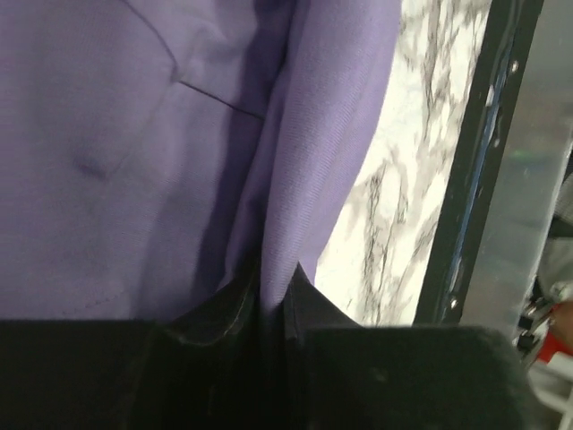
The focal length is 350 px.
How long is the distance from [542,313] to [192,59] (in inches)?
34.72

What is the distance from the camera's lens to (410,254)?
273mm

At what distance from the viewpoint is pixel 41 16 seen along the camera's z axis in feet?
0.269

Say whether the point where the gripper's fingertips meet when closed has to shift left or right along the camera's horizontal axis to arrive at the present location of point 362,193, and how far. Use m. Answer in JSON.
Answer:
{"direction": "right", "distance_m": 0.049}

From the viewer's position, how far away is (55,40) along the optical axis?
0.085m

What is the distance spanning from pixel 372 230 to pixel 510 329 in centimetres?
59.1

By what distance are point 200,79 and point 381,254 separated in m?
0.169

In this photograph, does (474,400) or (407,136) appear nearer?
(474,400)

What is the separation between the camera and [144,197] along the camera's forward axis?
4.57 inches

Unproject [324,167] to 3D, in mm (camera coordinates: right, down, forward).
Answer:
(11, -17, 111)

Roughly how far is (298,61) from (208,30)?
1.27 inches

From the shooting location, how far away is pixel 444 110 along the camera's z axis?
0.261 m

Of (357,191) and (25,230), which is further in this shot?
(357,191)

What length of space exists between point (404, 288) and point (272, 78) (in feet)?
0.664

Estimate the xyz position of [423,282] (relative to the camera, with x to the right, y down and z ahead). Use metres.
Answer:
(0.117, 0.055, 0.304)

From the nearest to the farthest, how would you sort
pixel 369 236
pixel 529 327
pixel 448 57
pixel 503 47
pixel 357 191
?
pixel 357 191 < pixel 369 236 < pixel 448 57 < pixel 503 47 < pixel 529 327

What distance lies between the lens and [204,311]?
3.45 inches

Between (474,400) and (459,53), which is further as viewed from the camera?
(459,53)

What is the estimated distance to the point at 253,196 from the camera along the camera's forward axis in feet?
0.452

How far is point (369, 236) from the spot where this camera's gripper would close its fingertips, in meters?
0.094

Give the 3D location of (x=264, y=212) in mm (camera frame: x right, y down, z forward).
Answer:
(-10, -3, 138)

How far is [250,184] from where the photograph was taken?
0.139m

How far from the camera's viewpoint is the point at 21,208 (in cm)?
9.1

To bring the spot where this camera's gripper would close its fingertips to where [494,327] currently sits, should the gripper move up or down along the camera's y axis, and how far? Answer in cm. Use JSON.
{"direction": "down", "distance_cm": 15.0}

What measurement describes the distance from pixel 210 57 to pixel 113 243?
70mm

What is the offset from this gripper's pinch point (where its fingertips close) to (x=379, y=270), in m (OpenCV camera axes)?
(0.069, 0.016, 0.093)

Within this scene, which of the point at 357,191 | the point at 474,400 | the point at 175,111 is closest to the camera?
the point at 474,400
